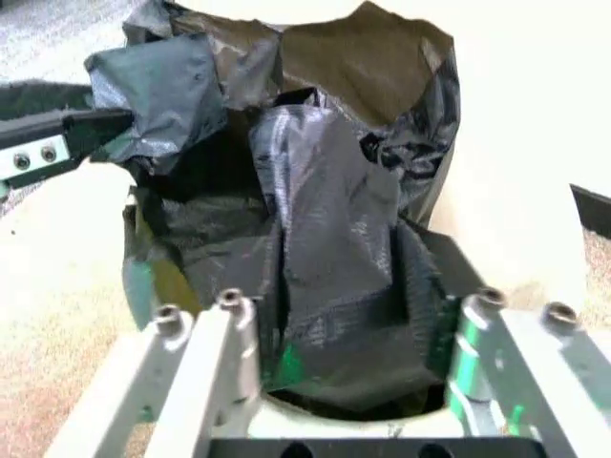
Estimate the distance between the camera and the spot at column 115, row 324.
423 mm.

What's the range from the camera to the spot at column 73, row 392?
376 mm.

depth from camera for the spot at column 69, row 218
515 mm.

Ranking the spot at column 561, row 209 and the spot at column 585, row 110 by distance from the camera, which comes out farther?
The spot at column 585, row 110.

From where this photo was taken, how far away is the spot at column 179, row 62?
171 mm.

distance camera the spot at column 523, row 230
198 mm.

